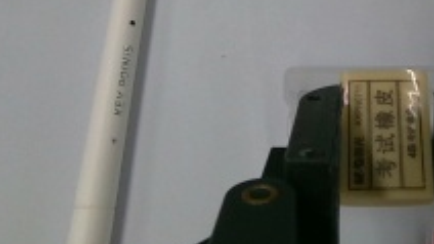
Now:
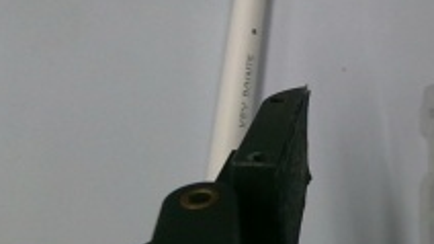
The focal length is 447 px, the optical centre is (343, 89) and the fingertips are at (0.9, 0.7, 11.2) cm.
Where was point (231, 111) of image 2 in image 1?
[107, 101]
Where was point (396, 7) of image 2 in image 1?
out of view
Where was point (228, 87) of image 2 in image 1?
[104, 78]
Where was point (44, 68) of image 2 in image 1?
out of view
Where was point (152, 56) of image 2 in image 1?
[36, 52]
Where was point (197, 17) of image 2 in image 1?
[82, 11]
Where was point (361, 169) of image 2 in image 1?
[237, 153]
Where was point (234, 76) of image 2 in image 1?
[111, 67]
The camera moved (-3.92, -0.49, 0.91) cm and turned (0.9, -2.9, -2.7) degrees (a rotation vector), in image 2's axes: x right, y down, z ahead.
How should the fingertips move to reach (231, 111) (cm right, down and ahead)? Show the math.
In image 1: (107, 101)
Lens distortion: small
Without the rotation = (107, 101) rotated by (-0.9, 2.9, 2.7) degrees = (135, 97)
Disparity in x = 135 − 231 = -96 px
Pixels from centre = 135 − 343 = -208 px
Depth = (focal length × move right − pixels from centre × move ahead) ÷ disparity = (447 × (-3.92) − (-208) × 0.91) ÷ (-96) = (-1752.24 − (-189.28)) ÷ (-96) = -1562.96 ÷ (-96) = 16.3 cm
Right of the camera = (x − centre x) × depth ÷ focal length = (231 − 343) × 16.3 ÷ 447 = -4.1 cm
Down from the camera = (y − centre y) × depth ÷ focal length = (111 − 89) × 16.3 ÷ 447 = 0.8 cm
Offset = (right, down, depth) − fingertips = (-4.1, 0.8, 16.3) − (0.9, 0.7, 11.2) = (-5.0, 0.1, 5.1) cm
Is that point where the fingertips would close? no
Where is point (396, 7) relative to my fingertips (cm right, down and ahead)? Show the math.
In image 1: out of view, so can't triangulate
Estimated depth ≈ 18.3 cm
Right of the camera = (x − centre x) × depth ÷ focal length = (396 − 343) × 18.3 ÷ 447 = 2.2 cm
Down from the camera = (y − centre y) × depth ÷ focal length = (7 − 89) × 18.3 ÷ 447 = -3.4 cm
Offset = (right, down, depth) − fingertips = (2.2, -3.4, 18.3) − (0.9, 0.7, 11.2) = (1.3, -4.1, 7.1) cm
Is that point where the fingertips would close? no
